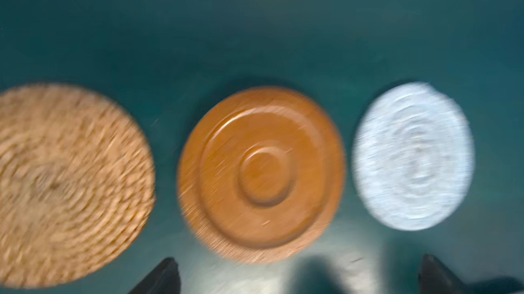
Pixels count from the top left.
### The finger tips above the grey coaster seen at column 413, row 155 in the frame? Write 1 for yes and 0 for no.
0.

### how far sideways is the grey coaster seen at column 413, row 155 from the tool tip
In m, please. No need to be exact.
It's 0.09 m right.

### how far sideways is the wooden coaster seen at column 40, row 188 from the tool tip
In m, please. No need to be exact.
It's 0.14 m left.

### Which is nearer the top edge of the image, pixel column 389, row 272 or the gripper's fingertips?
The gripper's fingertips are closer to the top edge than pixel column 389, row 272.

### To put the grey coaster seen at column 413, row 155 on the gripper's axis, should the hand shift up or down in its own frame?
Shift down.

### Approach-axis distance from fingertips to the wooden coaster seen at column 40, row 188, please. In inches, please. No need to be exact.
2 in from the fingertips.

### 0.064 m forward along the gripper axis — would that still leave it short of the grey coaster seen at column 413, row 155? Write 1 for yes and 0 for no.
1

